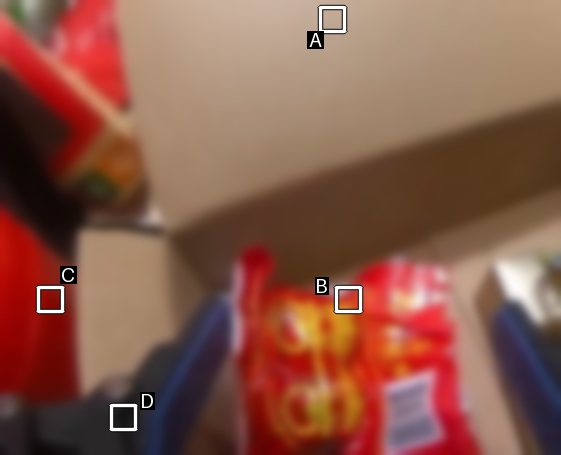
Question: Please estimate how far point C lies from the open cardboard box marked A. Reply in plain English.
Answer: I'd say 0.153 m.

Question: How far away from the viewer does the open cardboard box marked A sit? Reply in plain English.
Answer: I'd say 0.156 m.

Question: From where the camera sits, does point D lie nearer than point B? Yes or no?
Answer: Yes

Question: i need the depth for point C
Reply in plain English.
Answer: 0.127 m or so.

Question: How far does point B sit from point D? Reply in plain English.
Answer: Around 0.112 m.

